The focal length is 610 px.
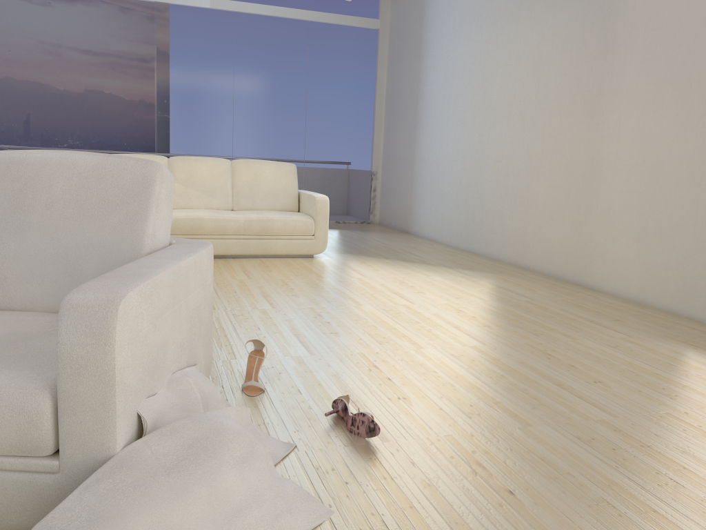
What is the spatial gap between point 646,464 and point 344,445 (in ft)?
3.03

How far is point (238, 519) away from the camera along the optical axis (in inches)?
51.2

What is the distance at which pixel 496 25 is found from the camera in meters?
5.95

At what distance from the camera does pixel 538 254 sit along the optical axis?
5.33 meters

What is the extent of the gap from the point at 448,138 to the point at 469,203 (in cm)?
92

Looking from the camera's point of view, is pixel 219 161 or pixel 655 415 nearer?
pixel 655 415

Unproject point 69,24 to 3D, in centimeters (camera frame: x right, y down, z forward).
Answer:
(-572, -485, 1233)

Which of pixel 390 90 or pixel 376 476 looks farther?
pixel 390 90

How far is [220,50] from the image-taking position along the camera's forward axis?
798 centimetres

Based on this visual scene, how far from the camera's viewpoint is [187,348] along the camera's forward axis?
176 centimetres

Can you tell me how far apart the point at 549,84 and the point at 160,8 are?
200 inches

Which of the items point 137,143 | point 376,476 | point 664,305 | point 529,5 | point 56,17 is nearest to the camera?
point 376,476

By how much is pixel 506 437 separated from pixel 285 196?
4272 mm

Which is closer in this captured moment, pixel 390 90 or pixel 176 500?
pixel 176 500

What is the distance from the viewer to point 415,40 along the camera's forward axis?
25.4 feet

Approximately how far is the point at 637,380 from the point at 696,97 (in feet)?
6.98

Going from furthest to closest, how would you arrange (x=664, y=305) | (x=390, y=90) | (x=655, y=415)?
(x=390, y=90) > (x=664, y=305) > (x=655, y=415)

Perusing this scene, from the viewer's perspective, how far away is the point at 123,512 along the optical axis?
117 centimetres

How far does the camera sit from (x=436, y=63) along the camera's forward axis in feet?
23.6

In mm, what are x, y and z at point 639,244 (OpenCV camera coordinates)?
(1986, -141, 4240)

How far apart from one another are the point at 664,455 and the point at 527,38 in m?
4.44

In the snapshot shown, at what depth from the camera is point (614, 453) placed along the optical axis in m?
1.93

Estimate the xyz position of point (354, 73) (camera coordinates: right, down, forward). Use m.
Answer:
(0.02, -2.69, 8.59)
